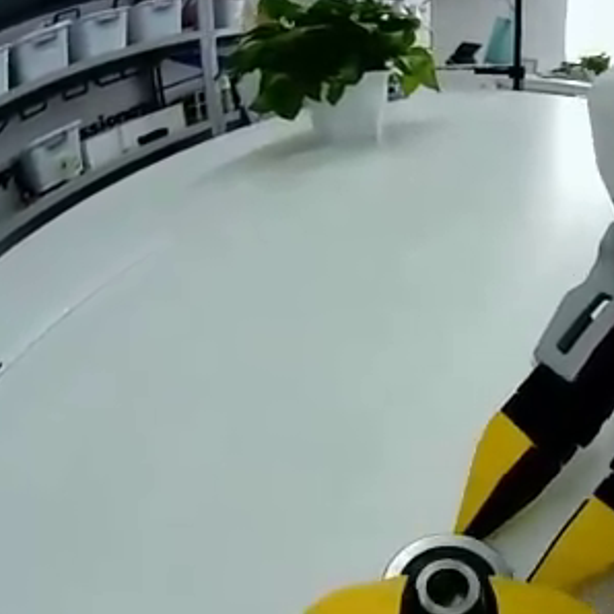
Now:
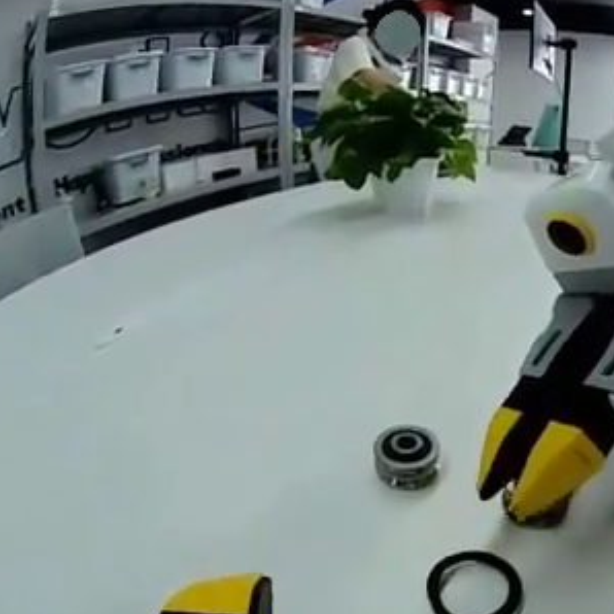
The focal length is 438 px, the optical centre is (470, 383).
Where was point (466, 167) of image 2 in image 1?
[426, 75]
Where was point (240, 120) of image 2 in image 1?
[163, 79]
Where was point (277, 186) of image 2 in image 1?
[206, 137]
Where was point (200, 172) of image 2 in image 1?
[125, 139]
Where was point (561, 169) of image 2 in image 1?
[519, 87]
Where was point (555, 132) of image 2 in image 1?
[508, 47]
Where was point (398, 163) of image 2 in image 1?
[340, 81]
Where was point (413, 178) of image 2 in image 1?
[359, 97]
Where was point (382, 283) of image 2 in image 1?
[336, 230]
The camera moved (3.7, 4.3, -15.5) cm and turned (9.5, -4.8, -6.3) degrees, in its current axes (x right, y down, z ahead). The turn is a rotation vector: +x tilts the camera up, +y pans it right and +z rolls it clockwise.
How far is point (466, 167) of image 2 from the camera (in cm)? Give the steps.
In image 1: (426, 75)
Lens distortion: too large to triangulate
Depth by eye ≈ 77.4 cm
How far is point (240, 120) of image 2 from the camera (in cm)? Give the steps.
In image 1: (163, 79)
Lens distortion: too large to triangulate
Depth by eye ≈ 219.8 cm
